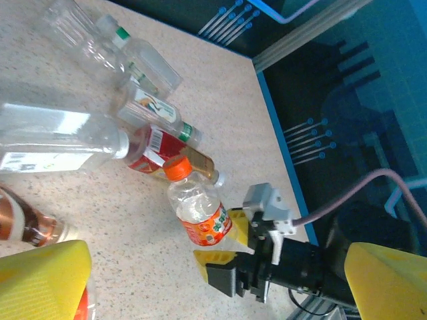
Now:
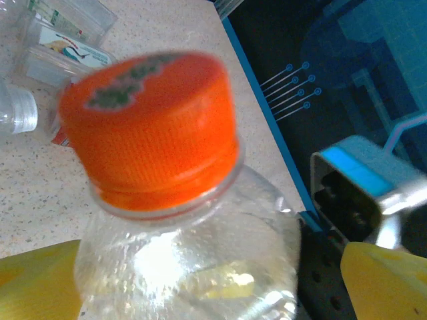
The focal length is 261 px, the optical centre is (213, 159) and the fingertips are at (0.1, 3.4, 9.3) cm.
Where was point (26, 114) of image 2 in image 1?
[122, 147]
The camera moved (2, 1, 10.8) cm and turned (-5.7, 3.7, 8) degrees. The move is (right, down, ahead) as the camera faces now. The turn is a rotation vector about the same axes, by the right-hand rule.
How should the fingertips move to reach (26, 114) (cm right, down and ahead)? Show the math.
Match in image 1: (122, 147)
Lens distortion: small
Corrected for the turn = (122, 147) rotated by (5.7, -3.7, -8) degrees = (99, 135)
Disparity in x = 99 - 26 = 73 px
Pixels from centre = 99 - 213 = -114 px
Depth = (focal length · move right - pixels from centre · move ahead) / disparity = (261 · 2 - (-114) · 10.8) / 73 = (522 - (-1231.2)) / 73 = 1753.2 / 73 = 24.0 cm
Right of the camera ≈ -17.5 cm
Down from the camera ≈ -4.2 cm
From the fingertips = (right, down, depth) - fingertips = (-17.5, -4.2, 24.0) - (0.1, 3.4, 9.3) = (-17.6, -7.6, 14.7) cm
Between the fingers? no
